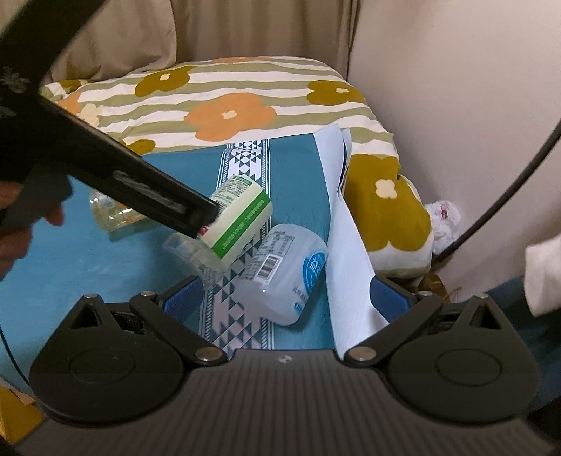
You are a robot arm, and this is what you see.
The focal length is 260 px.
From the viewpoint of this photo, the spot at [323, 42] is 1165 millimeters away.
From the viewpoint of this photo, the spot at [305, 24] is 1083 millimeters away.
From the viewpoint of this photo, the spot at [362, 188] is 479 millimeters away.
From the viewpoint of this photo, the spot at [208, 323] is 227 millimeters away.
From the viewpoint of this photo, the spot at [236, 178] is 260 millimeters away.
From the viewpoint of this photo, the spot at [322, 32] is 1115 millimeters away.
